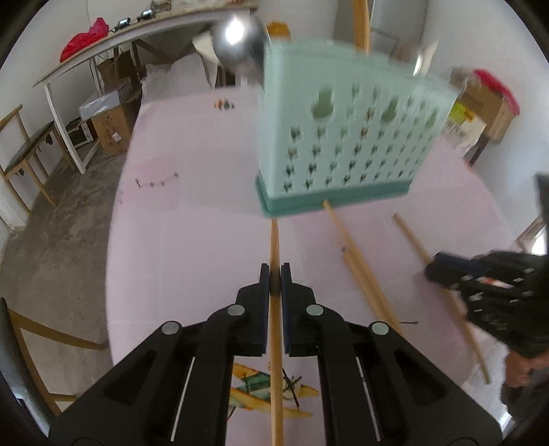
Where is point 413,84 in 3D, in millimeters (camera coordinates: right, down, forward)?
(99, -97, 105)

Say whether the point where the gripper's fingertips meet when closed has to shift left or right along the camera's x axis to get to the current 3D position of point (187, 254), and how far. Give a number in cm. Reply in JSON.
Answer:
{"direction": "left", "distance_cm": 7.2}

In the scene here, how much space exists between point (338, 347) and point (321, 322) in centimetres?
1.4

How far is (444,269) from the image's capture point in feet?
0.445

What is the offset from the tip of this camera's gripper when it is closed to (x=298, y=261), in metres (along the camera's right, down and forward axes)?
(0.018, -0.001, 0.032)

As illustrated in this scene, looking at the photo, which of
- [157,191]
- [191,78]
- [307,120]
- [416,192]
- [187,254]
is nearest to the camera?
[307,120]

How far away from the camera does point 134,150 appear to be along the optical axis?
24.7 cm

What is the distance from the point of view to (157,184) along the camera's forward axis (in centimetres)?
20.3

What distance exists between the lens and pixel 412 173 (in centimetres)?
19.6

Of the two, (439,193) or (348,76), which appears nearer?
(348,76)

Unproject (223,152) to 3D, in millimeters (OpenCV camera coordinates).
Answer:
(-63, -80, 240)

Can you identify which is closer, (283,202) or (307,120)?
(307,120)

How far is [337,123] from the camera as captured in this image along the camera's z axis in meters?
0.126

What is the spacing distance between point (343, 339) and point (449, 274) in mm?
143

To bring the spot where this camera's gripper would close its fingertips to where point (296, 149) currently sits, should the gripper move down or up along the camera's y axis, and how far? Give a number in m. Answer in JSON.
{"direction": "up", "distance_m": 0.081}

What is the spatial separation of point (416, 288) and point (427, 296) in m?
0.016

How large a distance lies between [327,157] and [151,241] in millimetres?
162

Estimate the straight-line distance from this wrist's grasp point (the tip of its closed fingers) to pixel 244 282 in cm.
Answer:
3.2

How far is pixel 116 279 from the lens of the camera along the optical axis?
139 mm

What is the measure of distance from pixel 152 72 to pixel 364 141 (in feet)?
4.753

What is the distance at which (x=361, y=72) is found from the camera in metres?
0.096

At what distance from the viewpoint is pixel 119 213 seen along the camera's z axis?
181 mm

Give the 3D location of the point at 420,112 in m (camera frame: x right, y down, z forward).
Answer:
(0.120, -0.088, 0.128)

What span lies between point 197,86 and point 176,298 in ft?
4.620

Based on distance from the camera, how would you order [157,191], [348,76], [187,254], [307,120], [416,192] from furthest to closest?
[416,192]
[157,191]
[187,254]
[307,120]
[348,76]

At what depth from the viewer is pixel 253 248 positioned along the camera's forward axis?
0.167 m
